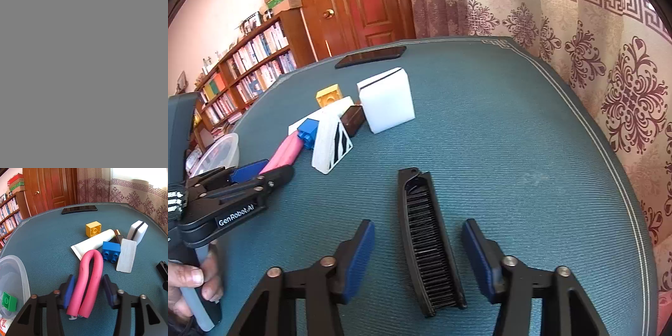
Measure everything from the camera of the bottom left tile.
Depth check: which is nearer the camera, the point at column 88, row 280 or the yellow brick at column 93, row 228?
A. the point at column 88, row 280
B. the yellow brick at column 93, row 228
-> A. the point at column 88, row 280
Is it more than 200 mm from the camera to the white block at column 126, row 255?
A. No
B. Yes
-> A. No
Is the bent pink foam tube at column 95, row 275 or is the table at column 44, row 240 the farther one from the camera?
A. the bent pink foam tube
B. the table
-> B. the table
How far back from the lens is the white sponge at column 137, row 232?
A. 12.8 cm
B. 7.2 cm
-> A. 12.8 cm
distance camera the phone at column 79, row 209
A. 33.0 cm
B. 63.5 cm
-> A. 33.0 cm
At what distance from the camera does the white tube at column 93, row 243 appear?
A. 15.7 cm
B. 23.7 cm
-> A. 15.7 cm
